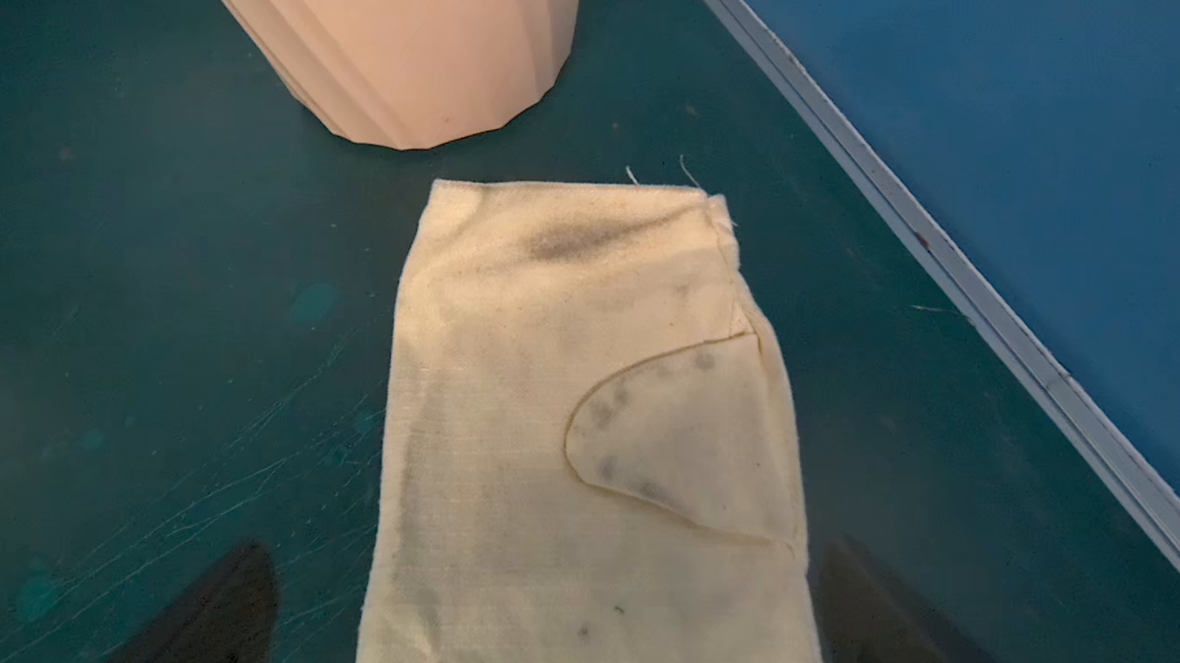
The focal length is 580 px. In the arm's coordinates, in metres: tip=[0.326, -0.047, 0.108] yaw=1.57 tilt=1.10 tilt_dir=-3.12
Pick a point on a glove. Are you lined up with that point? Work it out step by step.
Glove: pixel (569, 394)
Where the gripper would land if lowered straight down: (563, 646)
Error right in the picture ≈ 0.004 m
Error up in the picture ≈ 0.072 m
Picture right, in the arm's axes = (cos(yaw), sin(yaw)) = (cos(1.57), sin(1.57)) = (0.001, 1.000)
Picture up, in the arm's axes = (-sin(yaw), cos(yaw)) = (-1.000, 0.001)
Move = error right × picture right + error up × picture up = 0.004 × (0.001, 1.000) + 0.072 × (-1.000, 0.001) = (-0.072, 0.004) m
Goal = tip + move = (0.326, -0.047) + (-0.072, 0.004) = (0.254, -0.043) m
Length of the move = √((-0.072)² + 0.004²) = 0.072 m
Lined up (within 0.02 m)? 0.072 ≥ 0.02, so no
